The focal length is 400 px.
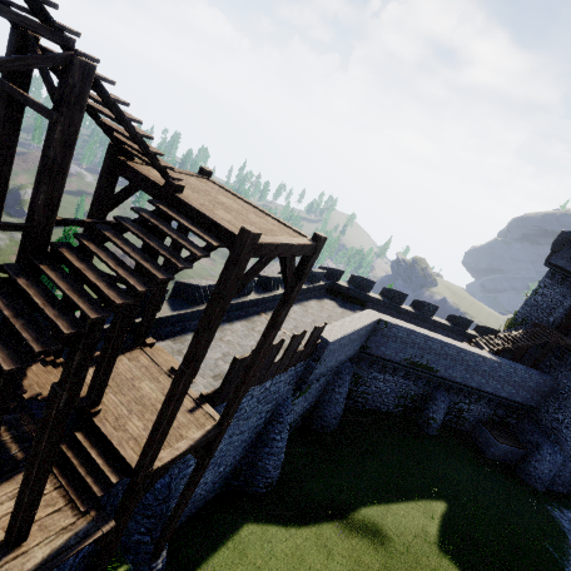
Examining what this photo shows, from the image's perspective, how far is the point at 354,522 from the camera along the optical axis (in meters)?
20.9

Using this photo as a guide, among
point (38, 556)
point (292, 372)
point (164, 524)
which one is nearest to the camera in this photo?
point (38, 556)

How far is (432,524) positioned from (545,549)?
7620 mm

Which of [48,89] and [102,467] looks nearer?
[48,89]

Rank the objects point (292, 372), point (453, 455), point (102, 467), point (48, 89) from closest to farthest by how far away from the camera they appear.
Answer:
point (48, 89) < point (102, 467) < point (292, 372) < point (453, 455)

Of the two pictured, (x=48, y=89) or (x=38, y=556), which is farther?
(x=38, y=556)

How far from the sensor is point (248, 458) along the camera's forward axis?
20054 mm

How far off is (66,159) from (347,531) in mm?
21339

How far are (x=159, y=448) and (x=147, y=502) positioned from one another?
545 centimetres

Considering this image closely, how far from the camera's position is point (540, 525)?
86.2 ft

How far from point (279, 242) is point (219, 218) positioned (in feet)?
4.08

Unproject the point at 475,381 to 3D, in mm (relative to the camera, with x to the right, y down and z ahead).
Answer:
(13476, 6882, 30481)

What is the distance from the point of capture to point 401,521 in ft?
70.7

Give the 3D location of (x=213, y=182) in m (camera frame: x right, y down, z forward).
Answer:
(-2.00, -2.80, 10.66)

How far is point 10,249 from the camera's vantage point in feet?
217

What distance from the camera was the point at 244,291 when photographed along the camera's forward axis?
18.9m

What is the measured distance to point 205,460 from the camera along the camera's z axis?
37.6 ft

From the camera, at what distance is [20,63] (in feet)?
14.6

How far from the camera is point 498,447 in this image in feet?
102

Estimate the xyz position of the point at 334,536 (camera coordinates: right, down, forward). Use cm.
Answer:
(227, 1216, 1991)

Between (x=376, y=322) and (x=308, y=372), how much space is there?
7.93 m

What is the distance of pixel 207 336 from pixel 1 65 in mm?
4953

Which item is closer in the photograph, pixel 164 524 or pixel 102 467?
pixel 102 467
